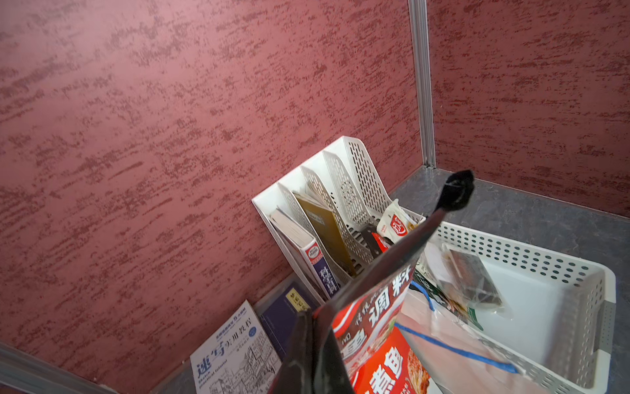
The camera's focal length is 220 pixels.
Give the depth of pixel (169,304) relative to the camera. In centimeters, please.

55.2 cm.

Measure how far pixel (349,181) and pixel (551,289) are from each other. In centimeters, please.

47.0 cm.

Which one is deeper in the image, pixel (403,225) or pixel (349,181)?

Pixel (349,181).

